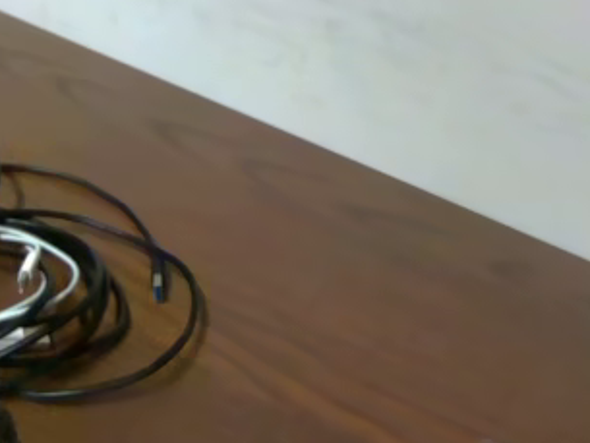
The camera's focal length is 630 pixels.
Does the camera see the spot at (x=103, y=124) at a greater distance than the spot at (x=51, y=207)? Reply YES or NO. YES
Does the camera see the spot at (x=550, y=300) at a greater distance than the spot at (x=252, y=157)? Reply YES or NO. NO
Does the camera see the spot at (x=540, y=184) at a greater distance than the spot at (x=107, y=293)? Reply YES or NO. YES
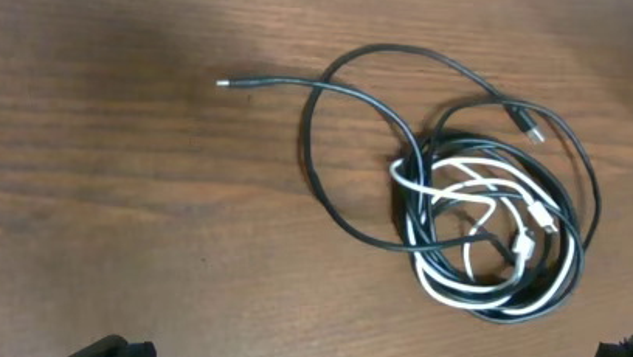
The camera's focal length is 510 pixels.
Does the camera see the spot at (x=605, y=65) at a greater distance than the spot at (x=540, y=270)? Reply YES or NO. YES
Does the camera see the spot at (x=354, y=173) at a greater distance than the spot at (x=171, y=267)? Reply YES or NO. YES
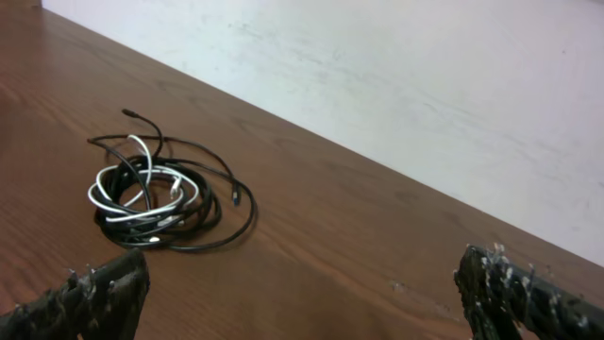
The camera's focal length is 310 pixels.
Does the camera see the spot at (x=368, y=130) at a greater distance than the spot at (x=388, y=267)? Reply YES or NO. YES
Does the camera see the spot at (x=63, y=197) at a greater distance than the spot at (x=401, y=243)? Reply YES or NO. NO
